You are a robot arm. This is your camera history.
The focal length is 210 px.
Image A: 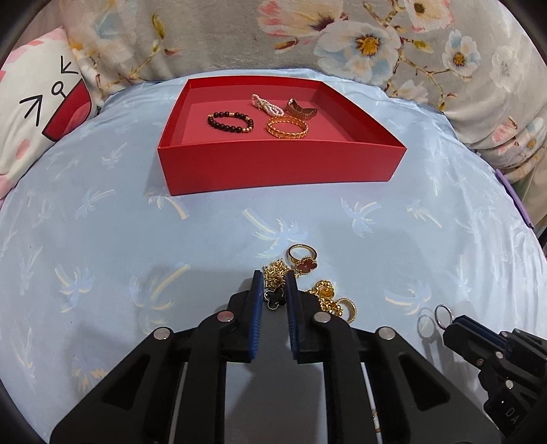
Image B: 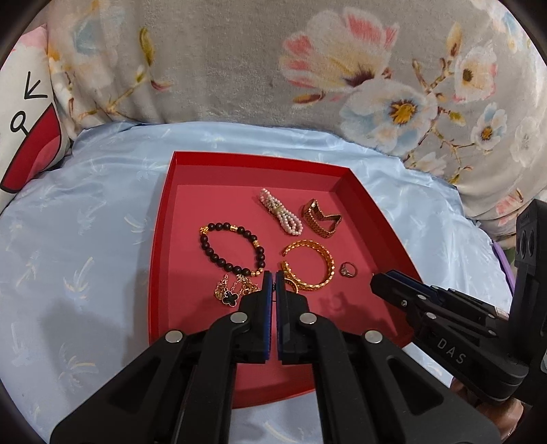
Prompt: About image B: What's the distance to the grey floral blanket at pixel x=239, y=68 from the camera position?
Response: 26.6 cm

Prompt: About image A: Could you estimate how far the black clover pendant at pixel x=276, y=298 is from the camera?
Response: 12.1 cm

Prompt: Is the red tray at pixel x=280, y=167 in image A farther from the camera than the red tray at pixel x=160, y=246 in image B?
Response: yep

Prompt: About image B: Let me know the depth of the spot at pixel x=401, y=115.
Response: 33.2 cm

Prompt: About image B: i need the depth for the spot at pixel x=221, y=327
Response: 7.0 cm

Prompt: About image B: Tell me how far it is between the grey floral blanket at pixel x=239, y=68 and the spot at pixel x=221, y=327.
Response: 34.5 cm

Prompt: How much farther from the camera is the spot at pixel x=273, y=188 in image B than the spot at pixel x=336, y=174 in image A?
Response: 9.0 cm

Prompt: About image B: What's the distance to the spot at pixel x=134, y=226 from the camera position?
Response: 19.0 cm

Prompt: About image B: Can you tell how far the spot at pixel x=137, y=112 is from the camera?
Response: 29.1 cm

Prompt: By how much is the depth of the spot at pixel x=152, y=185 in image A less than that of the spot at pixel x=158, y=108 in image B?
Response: 12.0 cm

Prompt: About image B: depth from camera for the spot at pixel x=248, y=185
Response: 27.3 cm

